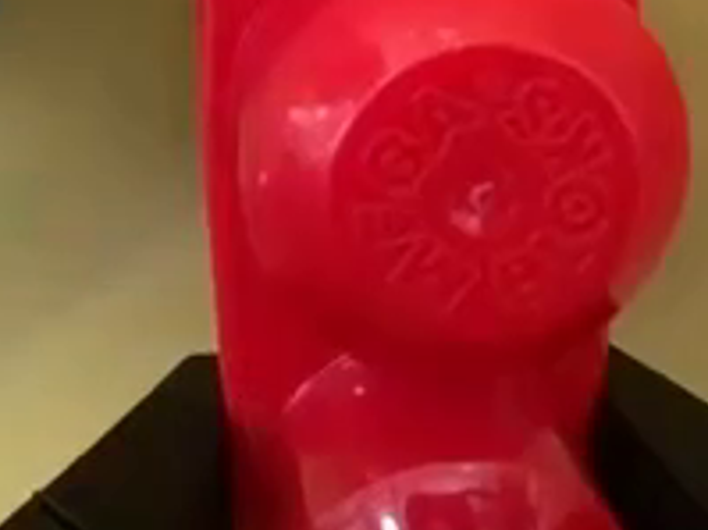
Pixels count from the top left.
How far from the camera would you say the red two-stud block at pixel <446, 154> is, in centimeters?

6.6 centimeters

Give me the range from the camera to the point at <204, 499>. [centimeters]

8.1 centimeters

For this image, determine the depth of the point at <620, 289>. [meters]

0.072 meters

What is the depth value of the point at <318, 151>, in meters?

0.066 meters

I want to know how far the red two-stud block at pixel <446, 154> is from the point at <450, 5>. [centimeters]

0.9 centimeters

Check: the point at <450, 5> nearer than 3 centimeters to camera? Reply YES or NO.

NO

